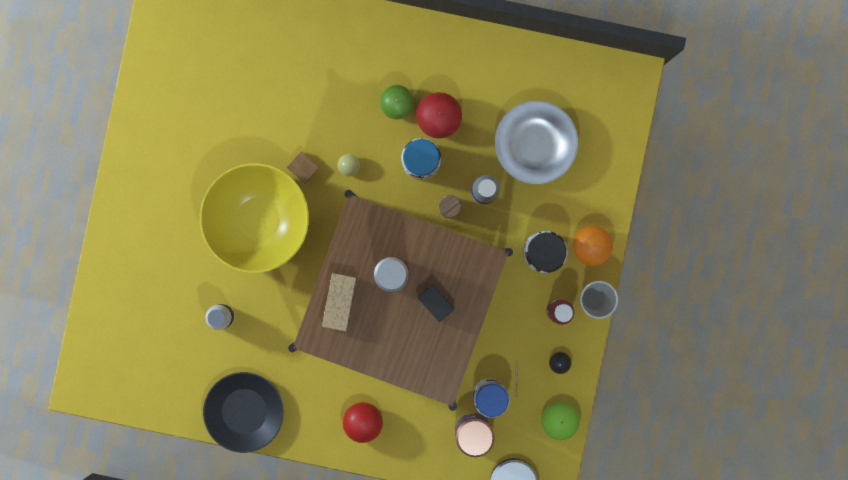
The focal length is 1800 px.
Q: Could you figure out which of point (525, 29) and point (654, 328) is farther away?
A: point (654, 328)
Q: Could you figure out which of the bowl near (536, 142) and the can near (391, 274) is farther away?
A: the bowl
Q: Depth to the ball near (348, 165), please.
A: 3.2 m
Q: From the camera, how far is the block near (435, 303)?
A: 2.9 m
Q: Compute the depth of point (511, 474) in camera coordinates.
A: 3.2 m
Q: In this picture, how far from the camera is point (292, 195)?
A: 3.2 m
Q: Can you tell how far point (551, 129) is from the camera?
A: 3.2 m
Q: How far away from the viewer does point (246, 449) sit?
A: 3.2 m
